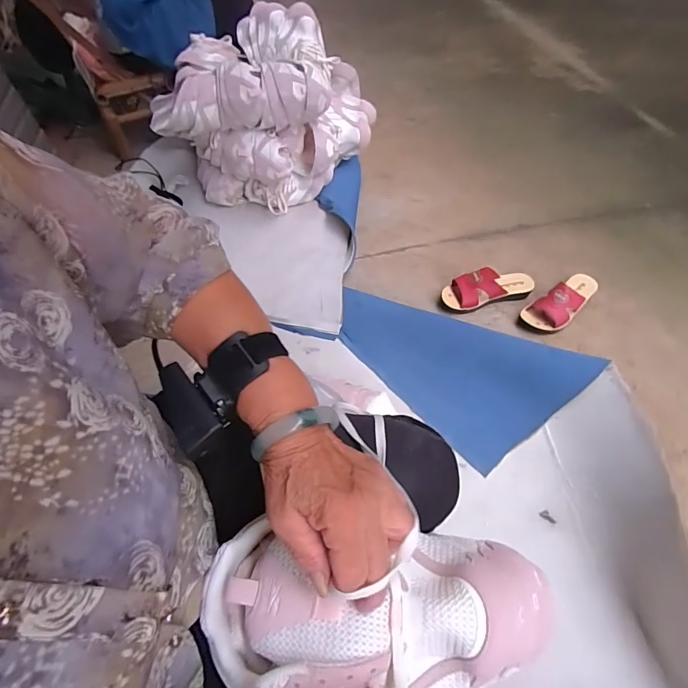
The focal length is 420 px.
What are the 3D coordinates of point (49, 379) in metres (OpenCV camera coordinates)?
(-0.145, 0.017, 0.199)

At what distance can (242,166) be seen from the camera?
3.452 feet

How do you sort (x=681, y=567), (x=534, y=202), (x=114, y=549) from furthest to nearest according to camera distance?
(x=534, y=202)
(x=681, y=567)
(x=114, y=549)

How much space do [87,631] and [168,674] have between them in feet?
0.41

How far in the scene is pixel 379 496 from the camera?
277 mm

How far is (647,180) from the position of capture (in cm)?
124.2

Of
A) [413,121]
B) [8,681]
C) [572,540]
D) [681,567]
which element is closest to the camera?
[8,681]

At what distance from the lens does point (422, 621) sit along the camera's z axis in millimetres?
292

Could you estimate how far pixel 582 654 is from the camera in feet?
2.09

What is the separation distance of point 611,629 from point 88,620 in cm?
74.5

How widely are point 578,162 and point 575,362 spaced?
812mm

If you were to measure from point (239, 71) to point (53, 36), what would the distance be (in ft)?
2.83

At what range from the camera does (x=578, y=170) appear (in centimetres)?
128.3

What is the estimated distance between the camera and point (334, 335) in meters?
0.97

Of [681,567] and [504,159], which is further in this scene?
[504,159]

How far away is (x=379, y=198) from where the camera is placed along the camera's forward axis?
49.71 inches

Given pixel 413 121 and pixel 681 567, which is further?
pixel 413 121

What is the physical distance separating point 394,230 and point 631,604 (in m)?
0.92

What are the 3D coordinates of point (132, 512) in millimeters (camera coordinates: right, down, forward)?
(-115, 91, 224)

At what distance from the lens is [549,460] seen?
0.80m

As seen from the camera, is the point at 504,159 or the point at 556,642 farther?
the point at 504,159

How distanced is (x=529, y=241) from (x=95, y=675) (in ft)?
3.92

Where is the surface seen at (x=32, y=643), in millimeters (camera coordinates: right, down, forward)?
(-131, 125, 172)
